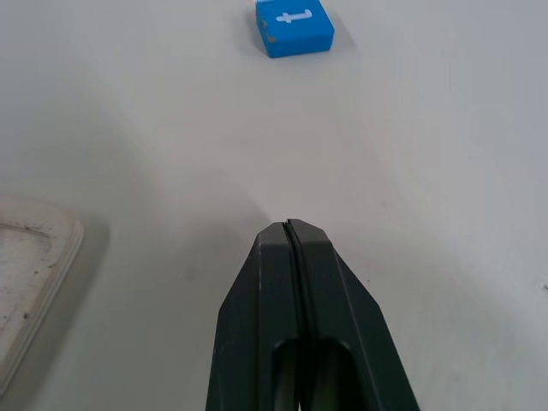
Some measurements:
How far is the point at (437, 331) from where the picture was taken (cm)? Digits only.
10.2
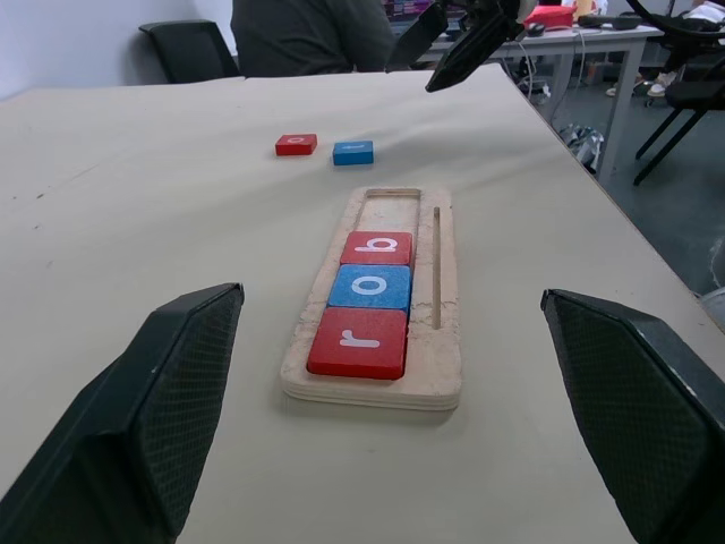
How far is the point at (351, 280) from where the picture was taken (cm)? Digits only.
17.6
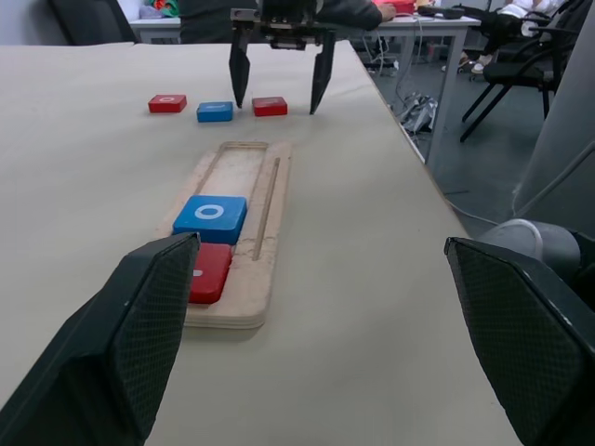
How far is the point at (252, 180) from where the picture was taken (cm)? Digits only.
21.7
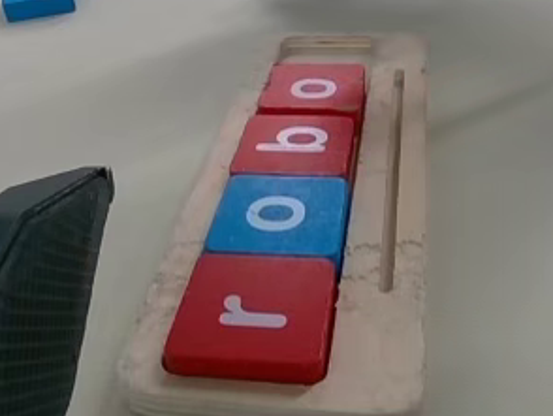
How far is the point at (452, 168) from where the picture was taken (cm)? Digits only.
20.1
